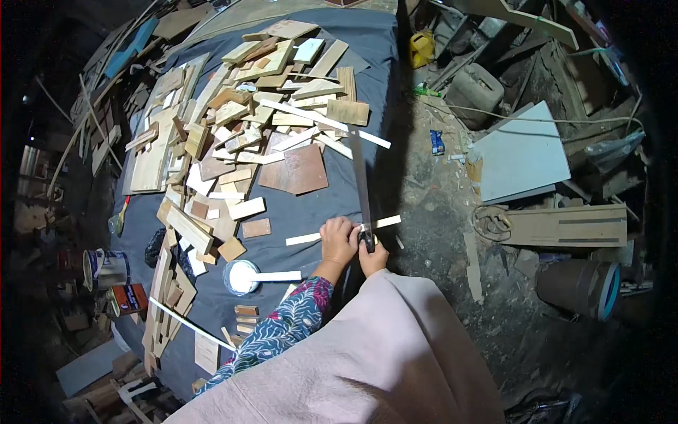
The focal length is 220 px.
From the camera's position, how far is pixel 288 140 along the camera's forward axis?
1.753 feet

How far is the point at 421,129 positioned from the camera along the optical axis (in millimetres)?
1240

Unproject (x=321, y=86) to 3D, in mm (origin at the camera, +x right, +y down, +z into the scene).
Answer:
(-25, -346, 519)

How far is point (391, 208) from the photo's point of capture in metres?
1.199

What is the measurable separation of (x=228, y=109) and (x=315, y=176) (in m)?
0.333

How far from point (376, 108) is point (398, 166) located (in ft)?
2.492

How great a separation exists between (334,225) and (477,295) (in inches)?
48.55

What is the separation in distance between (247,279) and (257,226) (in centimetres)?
14.0

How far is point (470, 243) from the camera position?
1126mm

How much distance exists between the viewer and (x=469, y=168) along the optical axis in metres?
1.112

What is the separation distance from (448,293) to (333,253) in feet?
3.527

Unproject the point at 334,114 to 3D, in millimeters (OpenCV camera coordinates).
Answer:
(10, -257, 522)

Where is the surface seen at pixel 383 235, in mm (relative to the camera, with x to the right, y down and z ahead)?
(302, 123, 1219)

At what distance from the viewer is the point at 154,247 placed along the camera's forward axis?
573 mm

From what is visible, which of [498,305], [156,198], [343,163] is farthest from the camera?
[498,305]

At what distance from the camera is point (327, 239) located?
484mm

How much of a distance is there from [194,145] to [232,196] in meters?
0.197

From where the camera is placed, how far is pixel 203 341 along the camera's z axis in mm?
523

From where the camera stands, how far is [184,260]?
1.868 ft

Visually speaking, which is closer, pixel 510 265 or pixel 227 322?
pixel 227 322

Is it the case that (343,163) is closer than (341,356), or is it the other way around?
(341,356)

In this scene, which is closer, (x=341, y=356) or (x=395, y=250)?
(x=341, y=356)

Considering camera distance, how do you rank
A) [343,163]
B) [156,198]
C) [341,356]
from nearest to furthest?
[341,356], [343,163], [156,198]
